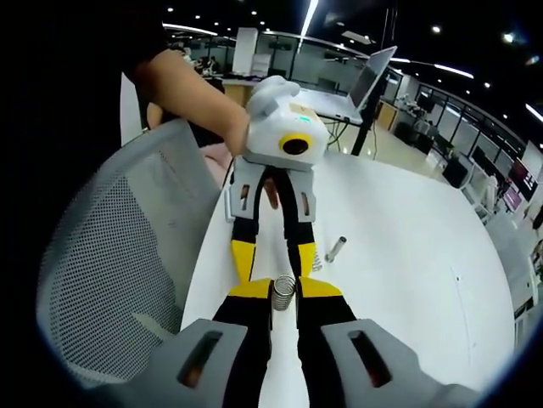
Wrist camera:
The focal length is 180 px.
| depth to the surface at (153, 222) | 0.204 meters |
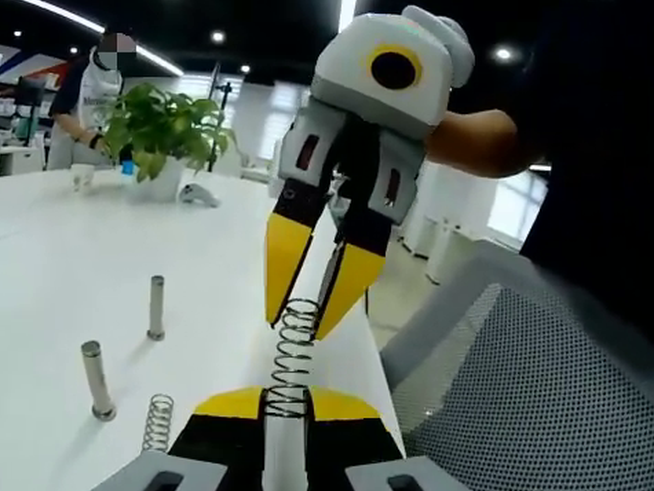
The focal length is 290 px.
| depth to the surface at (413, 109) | 0.143 meters |
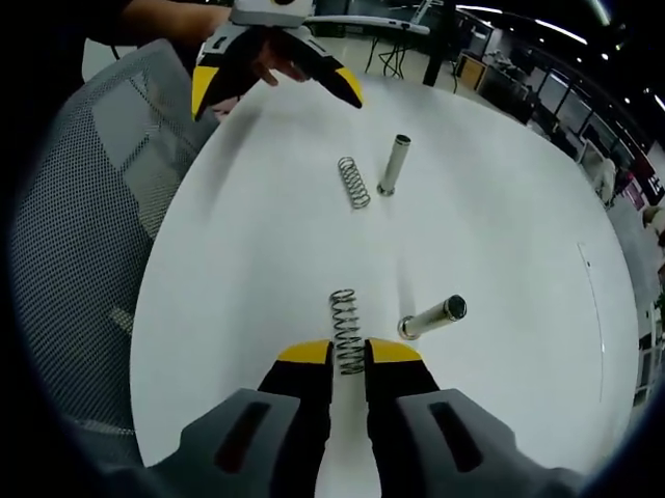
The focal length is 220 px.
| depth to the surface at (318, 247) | 0.155 meters |
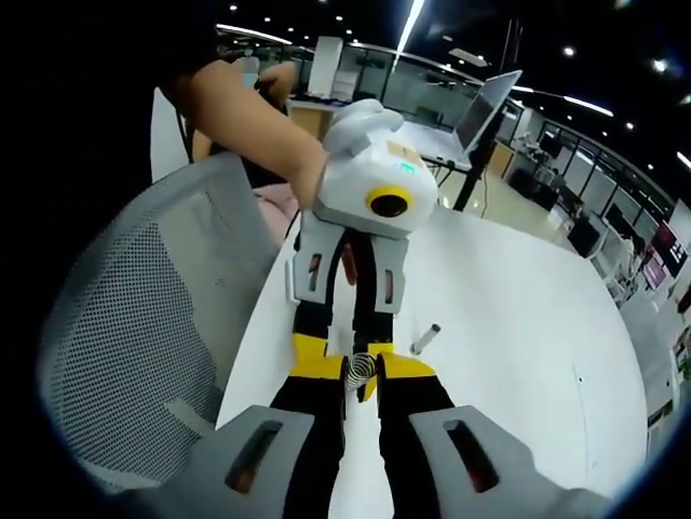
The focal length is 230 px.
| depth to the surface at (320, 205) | 0.147 meters |
